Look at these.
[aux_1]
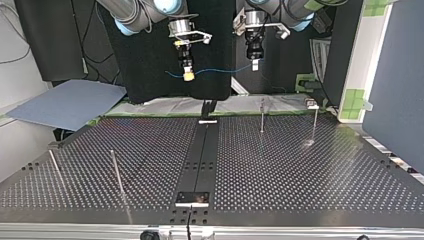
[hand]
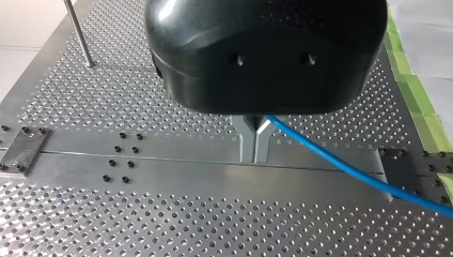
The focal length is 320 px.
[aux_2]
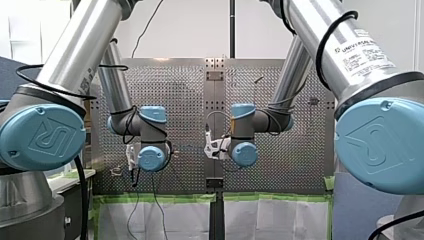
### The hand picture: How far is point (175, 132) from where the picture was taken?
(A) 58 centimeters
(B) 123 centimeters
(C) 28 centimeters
(A)

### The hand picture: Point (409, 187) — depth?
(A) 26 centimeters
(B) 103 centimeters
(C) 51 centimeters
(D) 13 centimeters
(C)

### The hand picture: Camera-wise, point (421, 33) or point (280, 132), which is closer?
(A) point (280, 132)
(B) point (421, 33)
(A)

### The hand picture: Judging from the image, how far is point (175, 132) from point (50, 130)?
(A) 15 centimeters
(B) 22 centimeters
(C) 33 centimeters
(B)

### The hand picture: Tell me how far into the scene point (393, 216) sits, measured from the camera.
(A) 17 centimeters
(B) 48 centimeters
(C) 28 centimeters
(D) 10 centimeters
(B)

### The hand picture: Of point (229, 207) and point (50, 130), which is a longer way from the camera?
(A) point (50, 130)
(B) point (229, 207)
(A)

